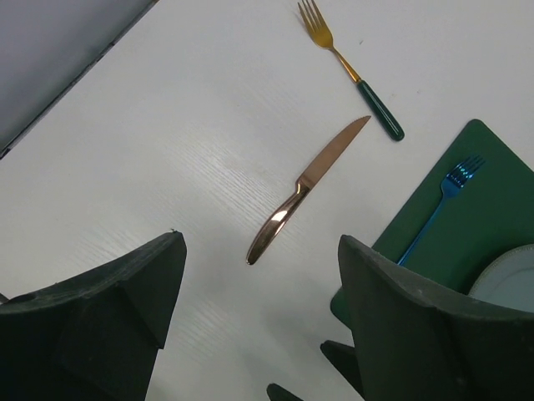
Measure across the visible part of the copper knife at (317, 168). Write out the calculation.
Actual span: about 20.1 cm
Opposite edges: (246, 258), (357, 119)
Span in pixels = sqrt((357 - 246)^2 + (258 - 119)^2) = 178 px
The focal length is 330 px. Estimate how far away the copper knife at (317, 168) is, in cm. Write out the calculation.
Depth = focal length * actual span / span in pixels = 330 * 20.1 / 178 = 37.3 cm
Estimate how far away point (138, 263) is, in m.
0.102
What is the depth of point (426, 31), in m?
0.395
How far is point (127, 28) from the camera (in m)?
0.348
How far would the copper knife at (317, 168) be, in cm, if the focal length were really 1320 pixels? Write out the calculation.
Depth = focal length * actual span / span in pixels = 1320 * 20.1 / 178 = 149.1 cm
